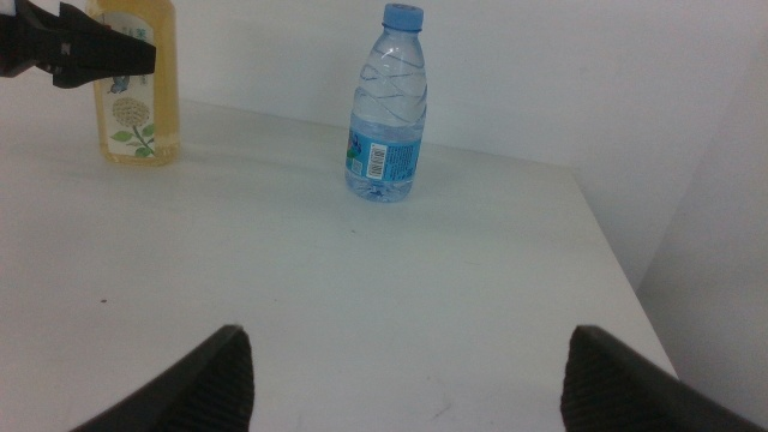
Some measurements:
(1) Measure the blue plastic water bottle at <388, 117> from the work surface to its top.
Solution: 16.0cm
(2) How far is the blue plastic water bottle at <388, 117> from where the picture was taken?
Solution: 45.2cm
